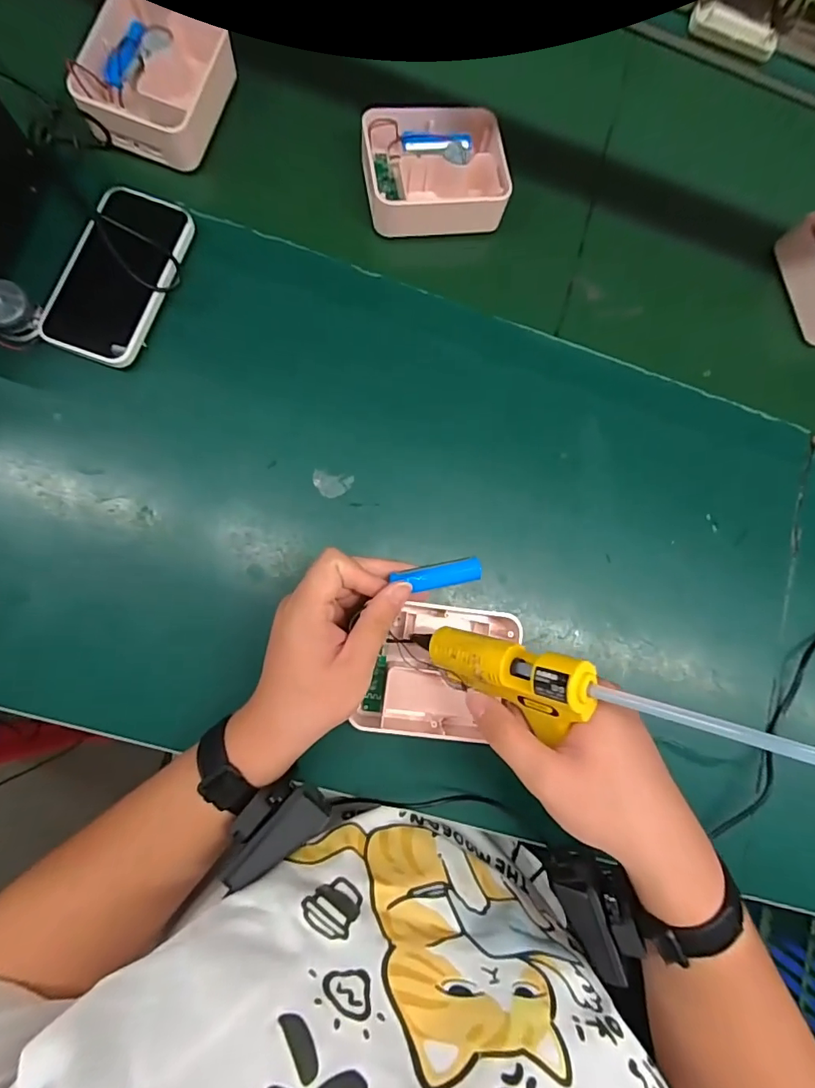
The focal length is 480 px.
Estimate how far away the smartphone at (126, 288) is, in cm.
39.4
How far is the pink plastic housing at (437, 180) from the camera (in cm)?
44.7
